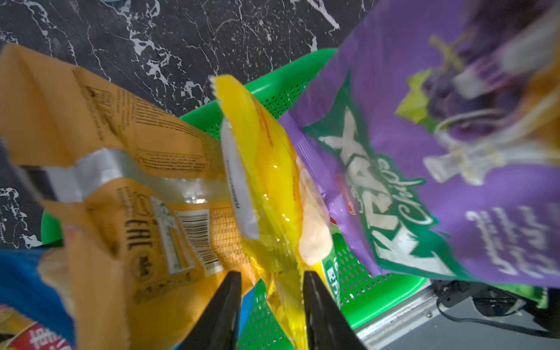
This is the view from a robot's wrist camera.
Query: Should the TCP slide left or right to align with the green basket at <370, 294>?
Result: right
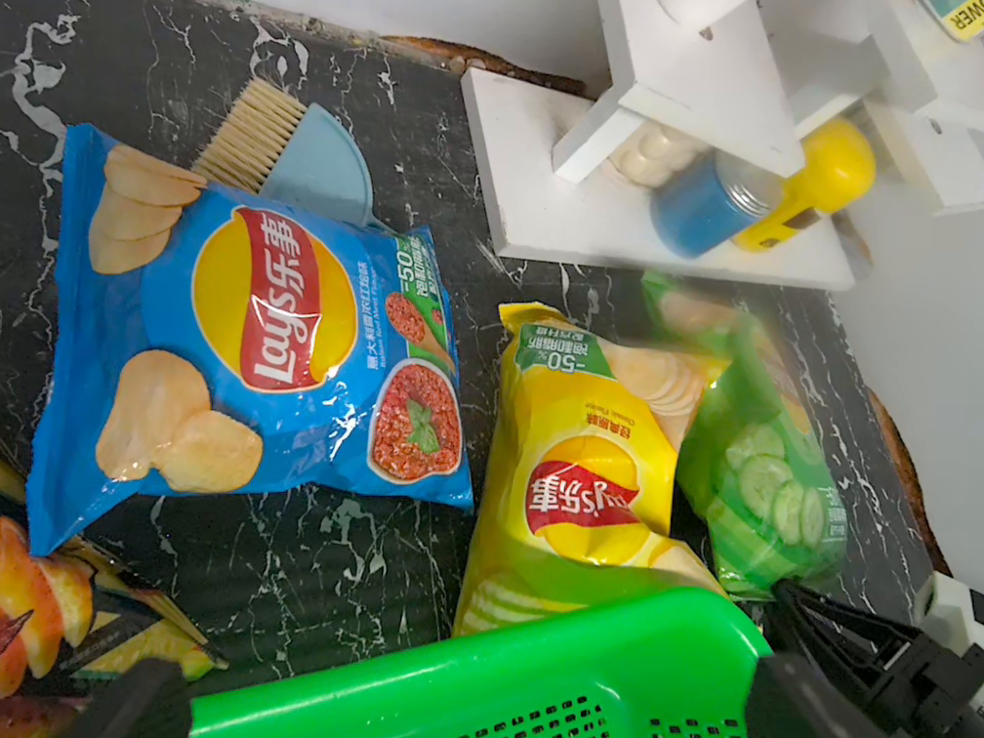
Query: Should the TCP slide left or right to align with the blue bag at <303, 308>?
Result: left
